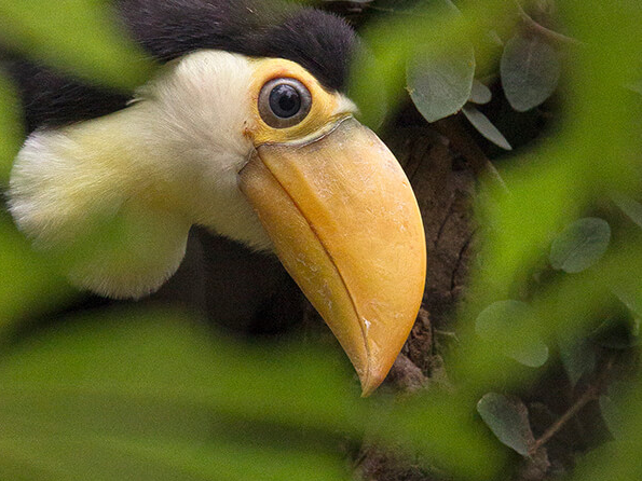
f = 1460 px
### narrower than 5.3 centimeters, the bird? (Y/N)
N.

